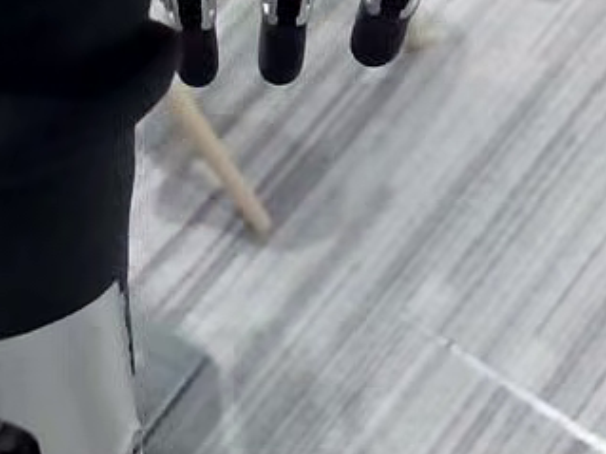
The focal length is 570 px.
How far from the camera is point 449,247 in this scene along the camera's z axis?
0.659m

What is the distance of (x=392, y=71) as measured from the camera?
0.807m

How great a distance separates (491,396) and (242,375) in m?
0.255

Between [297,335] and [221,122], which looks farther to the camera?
[221,122]

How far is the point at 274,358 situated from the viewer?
2.156ft

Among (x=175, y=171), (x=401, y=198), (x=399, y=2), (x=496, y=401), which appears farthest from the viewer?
(x=175, y=171)

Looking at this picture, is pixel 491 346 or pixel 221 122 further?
pixel 221 122

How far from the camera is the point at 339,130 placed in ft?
2.584

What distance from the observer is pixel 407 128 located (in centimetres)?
75.5

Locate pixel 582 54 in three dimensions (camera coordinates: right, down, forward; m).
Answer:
(0.326, -0.206, 0.730)

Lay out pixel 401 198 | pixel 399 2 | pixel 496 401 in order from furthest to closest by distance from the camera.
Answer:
pixel 401 198 > pixel 496 401 > pixel 399 2

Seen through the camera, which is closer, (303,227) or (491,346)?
(491,346)

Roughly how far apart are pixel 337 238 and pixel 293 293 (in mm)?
86

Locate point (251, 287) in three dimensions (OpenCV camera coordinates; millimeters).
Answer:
(-65, 75, 710)

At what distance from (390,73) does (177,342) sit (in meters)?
0.460

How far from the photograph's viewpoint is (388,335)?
2.076 ft

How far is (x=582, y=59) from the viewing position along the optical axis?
725 mm

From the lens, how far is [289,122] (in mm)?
823

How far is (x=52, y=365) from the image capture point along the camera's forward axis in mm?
46

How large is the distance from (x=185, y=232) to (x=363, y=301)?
0.887 feet

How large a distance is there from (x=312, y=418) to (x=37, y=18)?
2.011ft

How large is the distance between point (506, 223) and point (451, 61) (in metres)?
0.250

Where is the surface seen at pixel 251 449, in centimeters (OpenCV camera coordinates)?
(-5.6, 23.3, 61.6)
